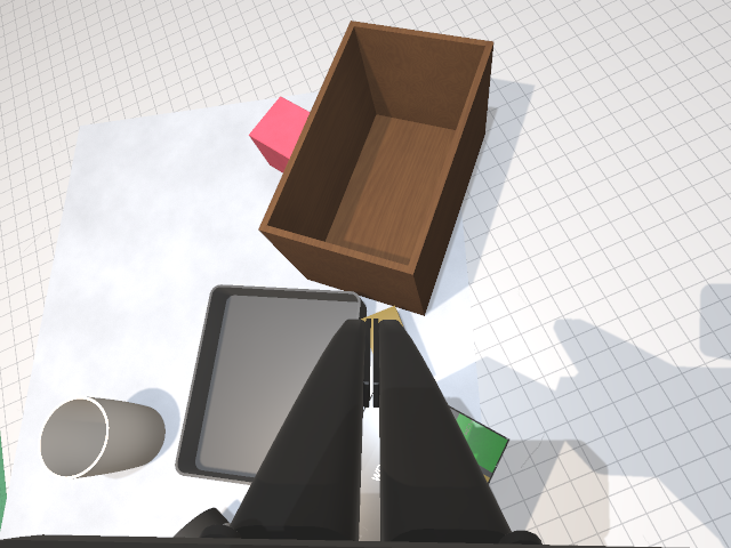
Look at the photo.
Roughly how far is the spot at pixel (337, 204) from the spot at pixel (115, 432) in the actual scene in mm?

244 mm

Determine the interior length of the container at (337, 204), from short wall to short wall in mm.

165 mm

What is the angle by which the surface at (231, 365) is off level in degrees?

0 deg

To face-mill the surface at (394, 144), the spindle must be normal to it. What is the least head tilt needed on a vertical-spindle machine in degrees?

0 deg

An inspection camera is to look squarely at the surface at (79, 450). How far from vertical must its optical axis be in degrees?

88 deg

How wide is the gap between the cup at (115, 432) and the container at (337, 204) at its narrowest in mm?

164 mm

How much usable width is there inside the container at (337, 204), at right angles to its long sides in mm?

98 mm

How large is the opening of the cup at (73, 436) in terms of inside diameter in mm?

51 mm

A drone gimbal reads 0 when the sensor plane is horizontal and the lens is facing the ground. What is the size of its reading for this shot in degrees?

21 deg

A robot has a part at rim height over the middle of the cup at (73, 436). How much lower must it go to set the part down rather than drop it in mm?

67 mm

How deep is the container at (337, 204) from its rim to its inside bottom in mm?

105 mm

